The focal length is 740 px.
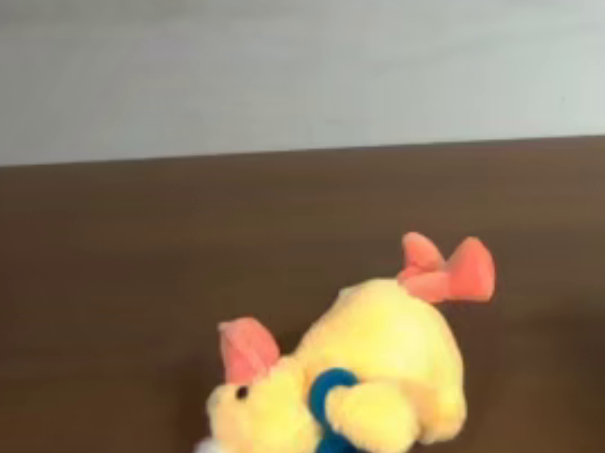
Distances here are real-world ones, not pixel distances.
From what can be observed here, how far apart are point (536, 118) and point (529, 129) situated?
11mm

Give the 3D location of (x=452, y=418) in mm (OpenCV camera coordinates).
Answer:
(67, 85, 317)

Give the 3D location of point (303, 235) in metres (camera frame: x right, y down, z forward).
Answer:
(0.003, 0.007, 0.511)

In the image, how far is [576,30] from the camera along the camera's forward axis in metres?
0.569

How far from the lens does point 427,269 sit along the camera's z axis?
0.354 m

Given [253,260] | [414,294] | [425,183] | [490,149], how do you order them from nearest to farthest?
[414,294], [253,260], [425,183], [490,149]

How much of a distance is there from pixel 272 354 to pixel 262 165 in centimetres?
31.8

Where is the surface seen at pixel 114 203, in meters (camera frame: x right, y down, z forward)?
(-0.138, -0.016, 0.589)

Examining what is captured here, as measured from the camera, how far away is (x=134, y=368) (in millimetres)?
408

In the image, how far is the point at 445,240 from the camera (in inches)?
18.94

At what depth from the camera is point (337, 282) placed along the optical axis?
454 mm

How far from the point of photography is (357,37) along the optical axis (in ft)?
1.947

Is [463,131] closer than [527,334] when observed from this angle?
No

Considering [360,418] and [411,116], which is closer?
[360,418]

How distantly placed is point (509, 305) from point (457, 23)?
0.877 ft

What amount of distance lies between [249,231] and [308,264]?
0.067 meters

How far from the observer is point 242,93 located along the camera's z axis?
0.627 m

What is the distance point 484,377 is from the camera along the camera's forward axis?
0.360 metres

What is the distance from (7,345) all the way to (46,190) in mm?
209

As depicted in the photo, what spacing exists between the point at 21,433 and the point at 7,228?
23.5cm

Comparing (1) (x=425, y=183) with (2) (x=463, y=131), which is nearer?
(1) (x=425, y=183)

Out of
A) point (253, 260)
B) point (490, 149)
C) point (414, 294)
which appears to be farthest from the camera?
point (490, 149)

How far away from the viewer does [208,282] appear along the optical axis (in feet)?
1.553
